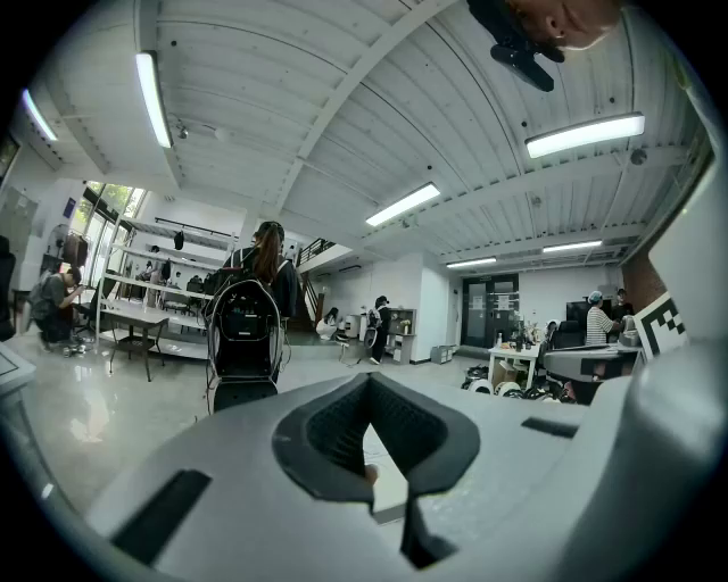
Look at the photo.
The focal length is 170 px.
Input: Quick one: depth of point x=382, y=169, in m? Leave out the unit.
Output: 1.961
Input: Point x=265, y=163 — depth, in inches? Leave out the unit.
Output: 72.6
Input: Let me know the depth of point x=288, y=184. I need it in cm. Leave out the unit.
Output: 213.3
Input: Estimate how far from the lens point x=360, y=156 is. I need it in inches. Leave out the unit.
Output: 69.4
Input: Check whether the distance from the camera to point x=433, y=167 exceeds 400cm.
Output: no
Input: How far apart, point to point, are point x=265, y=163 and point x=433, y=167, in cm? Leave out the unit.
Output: 221.9
